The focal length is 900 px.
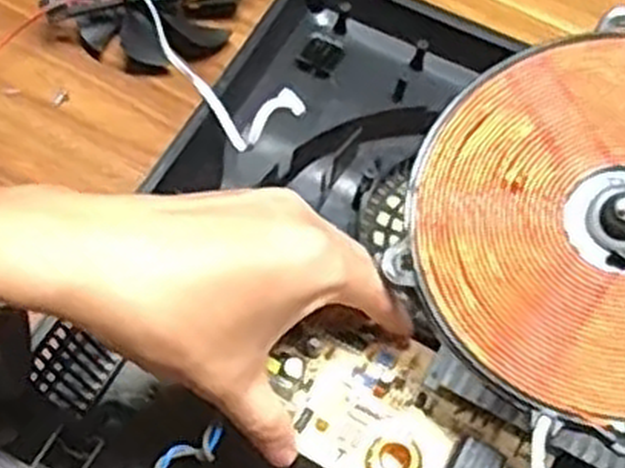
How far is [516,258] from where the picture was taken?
353 millimetres

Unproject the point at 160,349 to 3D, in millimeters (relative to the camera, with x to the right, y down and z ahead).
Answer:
(-53, 40, 306)

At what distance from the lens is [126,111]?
542mm

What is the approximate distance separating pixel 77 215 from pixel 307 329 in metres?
0.130

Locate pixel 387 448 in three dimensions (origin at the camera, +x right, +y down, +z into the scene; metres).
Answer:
(0.029, 0.088, 0.369)

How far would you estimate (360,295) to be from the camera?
13.85 inches

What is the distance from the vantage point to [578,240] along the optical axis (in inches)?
13.90

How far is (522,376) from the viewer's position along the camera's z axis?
33.5cm

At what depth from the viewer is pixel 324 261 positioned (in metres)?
0.329

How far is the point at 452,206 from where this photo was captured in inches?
14.23

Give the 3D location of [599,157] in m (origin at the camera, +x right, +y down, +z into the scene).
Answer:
(0.109, -0.029, 0.364)

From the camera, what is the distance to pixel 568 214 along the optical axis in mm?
357

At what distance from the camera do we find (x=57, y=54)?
55.5 cm
